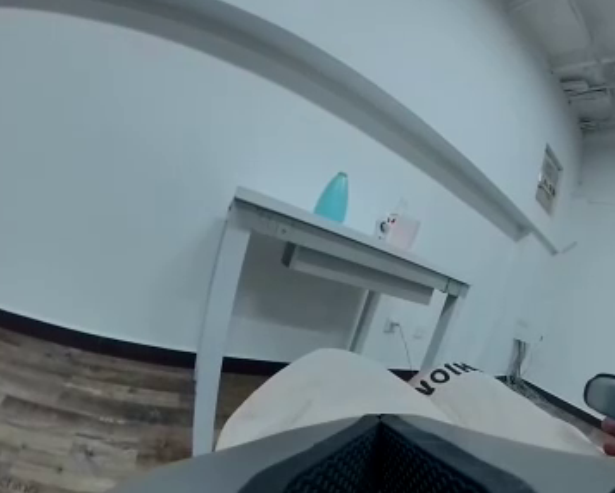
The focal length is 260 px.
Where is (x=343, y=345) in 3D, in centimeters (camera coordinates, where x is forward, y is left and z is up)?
(130.5, -17.8, -52.2)

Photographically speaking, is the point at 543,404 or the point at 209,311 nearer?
the point at 209,311

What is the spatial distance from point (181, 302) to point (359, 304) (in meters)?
0.83

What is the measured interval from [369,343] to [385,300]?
26.8 centimetres

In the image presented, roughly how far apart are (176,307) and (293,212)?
0.81m

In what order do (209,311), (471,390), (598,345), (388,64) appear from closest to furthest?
1. (471,390)
2. (209,311)
3. (388,64)
4. (598,345)

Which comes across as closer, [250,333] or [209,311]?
[209,311]

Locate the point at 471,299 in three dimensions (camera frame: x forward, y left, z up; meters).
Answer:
(1.596, -1.162, -0.358)

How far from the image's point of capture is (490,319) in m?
1.70

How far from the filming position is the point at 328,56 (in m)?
1.02

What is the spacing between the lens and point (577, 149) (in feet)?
5.61

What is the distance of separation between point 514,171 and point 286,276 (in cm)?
162.5

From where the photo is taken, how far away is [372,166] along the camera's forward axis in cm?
127.6

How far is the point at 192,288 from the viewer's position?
1.10 meters

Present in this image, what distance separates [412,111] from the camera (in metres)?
1.14

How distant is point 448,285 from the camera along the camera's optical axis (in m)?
0.76

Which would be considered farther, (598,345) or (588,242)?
(588,242)

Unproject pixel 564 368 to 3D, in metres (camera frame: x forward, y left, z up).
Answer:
(1.412, -2.204, -1.019)

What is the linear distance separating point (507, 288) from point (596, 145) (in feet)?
6.34

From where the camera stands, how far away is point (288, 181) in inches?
46.08

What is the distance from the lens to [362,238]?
0.61 metres

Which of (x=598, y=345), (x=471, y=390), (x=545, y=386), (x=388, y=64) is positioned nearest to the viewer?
(x=471, y=390)

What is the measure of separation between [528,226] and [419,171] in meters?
1.16
